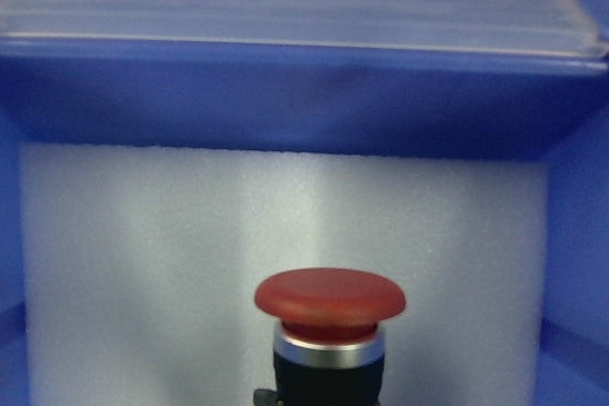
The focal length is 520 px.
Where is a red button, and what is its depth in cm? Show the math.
Location: (322, 305)
Endpoints: (257, 305), (405, 305)
Apparent size = 405 − 257 = 148 px
Actual size ≈ 3.9 cm
Depth = focal length × actual size ÷ apparent size = 520 × 3.9 ÷ 148 = 13.7 cm
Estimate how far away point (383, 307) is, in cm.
12.9
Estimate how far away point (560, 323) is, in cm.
16.4
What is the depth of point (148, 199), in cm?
17.3
